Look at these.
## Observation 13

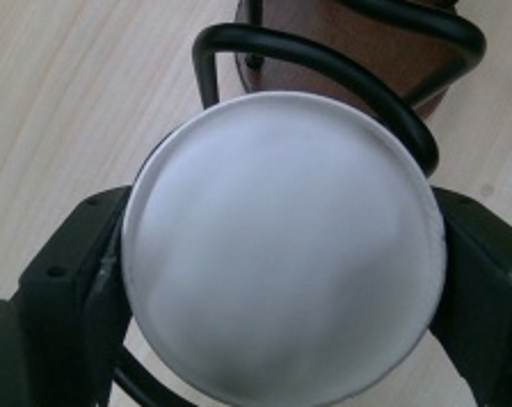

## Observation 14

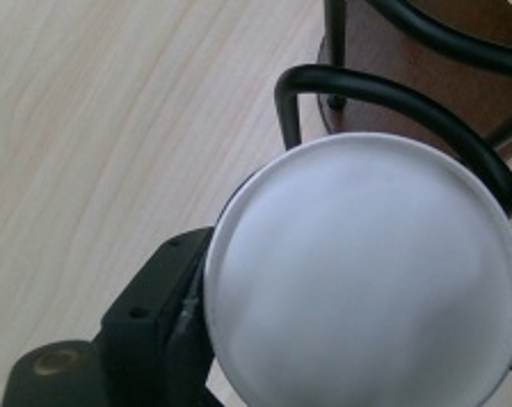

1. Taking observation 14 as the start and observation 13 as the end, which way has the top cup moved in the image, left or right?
Left
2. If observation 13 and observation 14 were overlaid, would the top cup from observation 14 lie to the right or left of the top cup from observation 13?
Right
